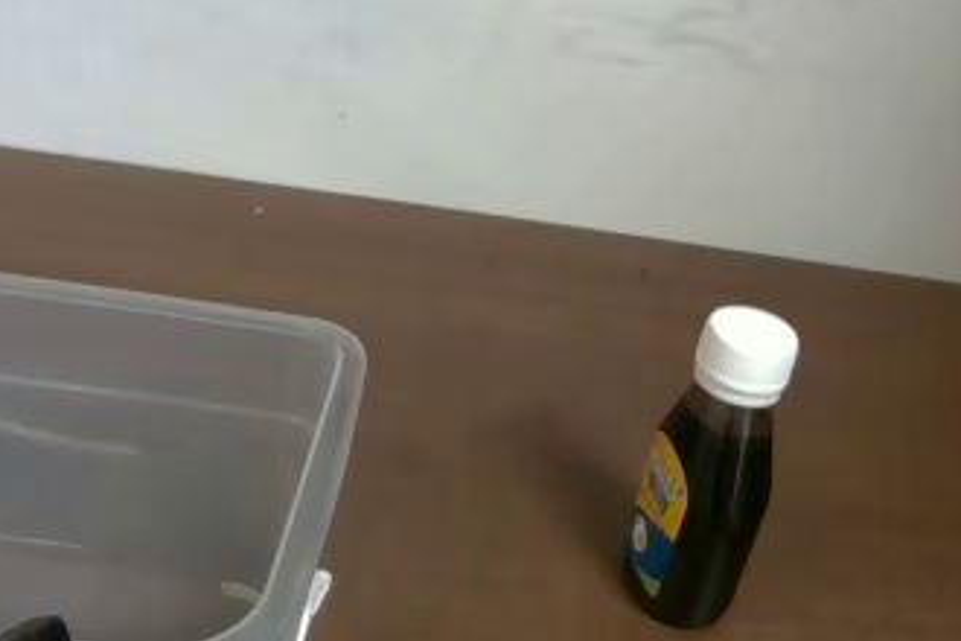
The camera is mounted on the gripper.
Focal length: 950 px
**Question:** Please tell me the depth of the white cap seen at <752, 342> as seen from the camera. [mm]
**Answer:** 294 mm

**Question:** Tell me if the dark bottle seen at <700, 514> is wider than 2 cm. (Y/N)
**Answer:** Y

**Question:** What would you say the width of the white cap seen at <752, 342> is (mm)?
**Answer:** 29 mm

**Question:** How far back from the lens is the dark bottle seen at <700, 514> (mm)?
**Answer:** 313 mm

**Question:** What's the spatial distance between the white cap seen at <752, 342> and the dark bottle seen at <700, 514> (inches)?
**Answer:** 2.4 in

